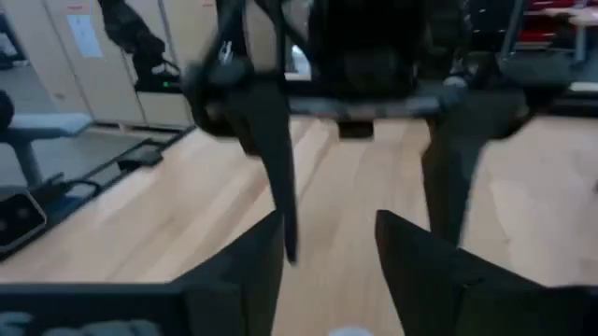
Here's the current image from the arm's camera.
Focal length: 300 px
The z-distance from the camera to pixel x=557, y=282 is 9in.
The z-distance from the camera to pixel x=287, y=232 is 5in.
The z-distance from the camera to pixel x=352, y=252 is 10in.
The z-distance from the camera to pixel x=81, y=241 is 11in.
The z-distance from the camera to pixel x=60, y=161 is 85in.
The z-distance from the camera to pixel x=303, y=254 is 10in.
